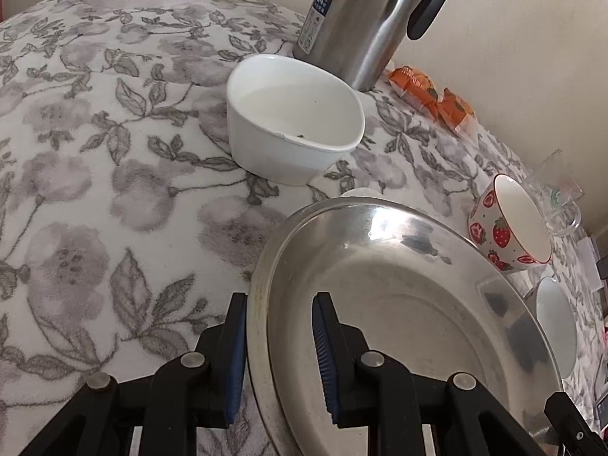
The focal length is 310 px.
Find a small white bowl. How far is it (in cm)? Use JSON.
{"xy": [293, 124], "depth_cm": 29.3}
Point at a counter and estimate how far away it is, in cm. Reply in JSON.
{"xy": [43, 189], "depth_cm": 18.4}
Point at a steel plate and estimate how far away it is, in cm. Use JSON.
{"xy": [405, 320], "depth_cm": 16.9}
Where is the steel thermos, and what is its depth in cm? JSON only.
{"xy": [374, 3], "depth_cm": 27.0}
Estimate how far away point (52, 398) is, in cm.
12.2
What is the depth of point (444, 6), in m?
0.385
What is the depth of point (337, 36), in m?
0.314
